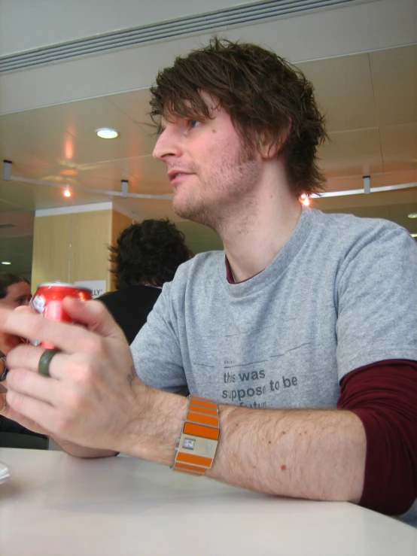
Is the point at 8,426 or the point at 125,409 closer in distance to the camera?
the point at 125,409

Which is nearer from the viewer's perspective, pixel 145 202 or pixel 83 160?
pixel 83 160

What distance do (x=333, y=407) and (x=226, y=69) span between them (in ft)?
2.79

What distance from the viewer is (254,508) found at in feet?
1.65

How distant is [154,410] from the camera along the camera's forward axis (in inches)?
21.0

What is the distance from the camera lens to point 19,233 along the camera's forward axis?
663 centimetres

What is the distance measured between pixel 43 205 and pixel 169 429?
5.55 m

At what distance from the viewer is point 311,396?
81 centimetres

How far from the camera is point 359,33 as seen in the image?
243 centimetres

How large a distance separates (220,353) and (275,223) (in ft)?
1.05

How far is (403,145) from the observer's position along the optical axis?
3.78 metres

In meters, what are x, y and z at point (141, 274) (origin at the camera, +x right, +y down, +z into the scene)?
(-0.32, -0.02, 2.13)

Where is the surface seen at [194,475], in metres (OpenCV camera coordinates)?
(-0.02, 0.24, 0.54)

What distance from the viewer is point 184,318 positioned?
1031 mm

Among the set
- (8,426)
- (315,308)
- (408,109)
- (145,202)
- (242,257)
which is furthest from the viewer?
(145,202)

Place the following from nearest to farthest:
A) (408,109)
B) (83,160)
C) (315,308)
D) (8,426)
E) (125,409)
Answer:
(125,409) → (315,308) → (8,426) → (408,109) → (83,160)

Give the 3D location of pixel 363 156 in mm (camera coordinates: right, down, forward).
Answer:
(1384, -1086, 4008)

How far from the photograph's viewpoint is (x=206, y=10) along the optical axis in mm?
2354

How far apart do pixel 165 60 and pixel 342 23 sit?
1.01m

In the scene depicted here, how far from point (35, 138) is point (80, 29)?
55.8 inches

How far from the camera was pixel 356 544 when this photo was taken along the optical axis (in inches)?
15.7

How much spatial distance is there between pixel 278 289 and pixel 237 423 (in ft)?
1.37

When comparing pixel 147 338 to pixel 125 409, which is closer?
pixel 125 409
